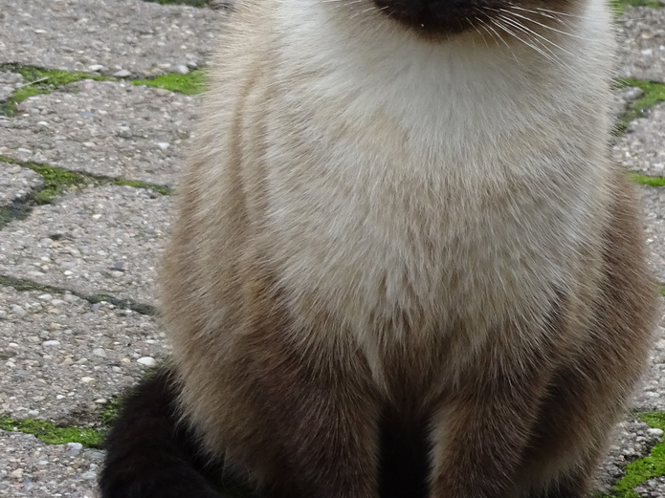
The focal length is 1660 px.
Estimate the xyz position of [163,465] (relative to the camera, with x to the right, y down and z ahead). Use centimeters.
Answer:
(-28, 35, 274)

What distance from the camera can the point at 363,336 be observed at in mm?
2637

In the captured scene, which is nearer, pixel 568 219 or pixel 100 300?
pixel 568 219

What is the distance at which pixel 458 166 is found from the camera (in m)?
2.58

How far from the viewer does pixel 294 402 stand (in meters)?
2.68

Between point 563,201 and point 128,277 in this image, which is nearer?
point 563,201

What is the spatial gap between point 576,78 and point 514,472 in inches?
26.0

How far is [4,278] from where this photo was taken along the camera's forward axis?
348 centimetres

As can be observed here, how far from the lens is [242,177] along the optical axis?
278cm

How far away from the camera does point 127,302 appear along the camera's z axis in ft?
11.4

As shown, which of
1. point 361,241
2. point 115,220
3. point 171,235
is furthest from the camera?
point 115,220

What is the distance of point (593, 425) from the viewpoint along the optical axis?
289cm

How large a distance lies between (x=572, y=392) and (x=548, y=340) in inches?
7.5

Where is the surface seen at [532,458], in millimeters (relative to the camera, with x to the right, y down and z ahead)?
(342, 358, 2839)

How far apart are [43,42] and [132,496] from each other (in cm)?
216

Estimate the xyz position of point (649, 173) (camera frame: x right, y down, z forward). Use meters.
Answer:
(0.80, -0.19, 4.17)

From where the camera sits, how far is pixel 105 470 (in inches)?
109

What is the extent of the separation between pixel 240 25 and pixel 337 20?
62cm

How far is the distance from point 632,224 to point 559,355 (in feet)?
1.19

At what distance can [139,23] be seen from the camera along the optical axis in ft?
15.5

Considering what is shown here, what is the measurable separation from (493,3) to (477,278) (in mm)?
434

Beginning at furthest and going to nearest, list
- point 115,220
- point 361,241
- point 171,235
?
1. point 115,220
2. point 171,235
3. point 361,241

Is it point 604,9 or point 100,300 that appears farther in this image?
point 100,300
